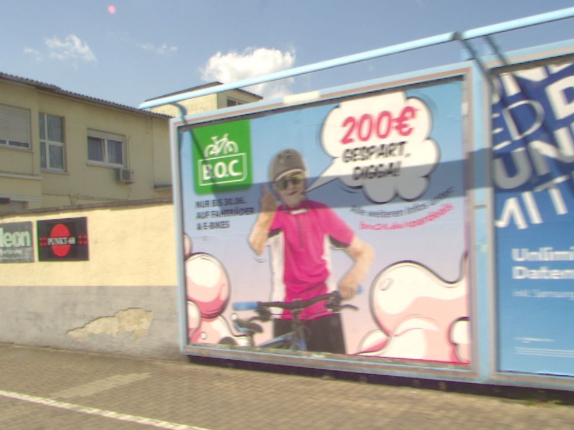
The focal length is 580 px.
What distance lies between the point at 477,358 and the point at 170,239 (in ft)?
13.5

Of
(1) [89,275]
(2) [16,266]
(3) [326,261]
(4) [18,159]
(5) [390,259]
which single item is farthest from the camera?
(4) [18,159]

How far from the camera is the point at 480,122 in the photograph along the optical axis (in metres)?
5.21

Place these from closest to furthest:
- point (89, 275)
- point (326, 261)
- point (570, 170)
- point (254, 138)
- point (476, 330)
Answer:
point (570, 170)
point (476, 330)
point (326, 261)
point (254, 138)
point (89, 275)

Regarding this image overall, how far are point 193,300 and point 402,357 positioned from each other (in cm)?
282

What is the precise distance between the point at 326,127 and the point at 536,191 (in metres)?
2.22

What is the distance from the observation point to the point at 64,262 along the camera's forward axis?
879 cm

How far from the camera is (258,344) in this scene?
6644mm

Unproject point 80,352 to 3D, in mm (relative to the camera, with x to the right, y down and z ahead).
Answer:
(-2962, 1917, 8447)

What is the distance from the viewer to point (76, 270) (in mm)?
8637

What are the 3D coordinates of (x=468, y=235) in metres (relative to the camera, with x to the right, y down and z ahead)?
(1.67, 0.18, 5.28)

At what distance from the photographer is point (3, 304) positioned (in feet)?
31.7

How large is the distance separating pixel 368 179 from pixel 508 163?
1362 mm

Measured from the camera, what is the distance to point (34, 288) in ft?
30.2

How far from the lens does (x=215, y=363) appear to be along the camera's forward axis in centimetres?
710

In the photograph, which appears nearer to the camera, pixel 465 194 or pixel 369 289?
pixel 465 194

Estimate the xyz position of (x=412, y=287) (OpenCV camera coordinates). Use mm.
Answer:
(1234, 679, 5615)

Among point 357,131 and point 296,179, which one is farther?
point 296,179

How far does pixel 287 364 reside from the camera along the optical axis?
635 cm

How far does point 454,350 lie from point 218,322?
2.91 meters

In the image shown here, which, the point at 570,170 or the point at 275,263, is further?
the point at 275,263

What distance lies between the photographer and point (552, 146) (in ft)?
16.2

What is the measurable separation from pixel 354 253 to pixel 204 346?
2.38m
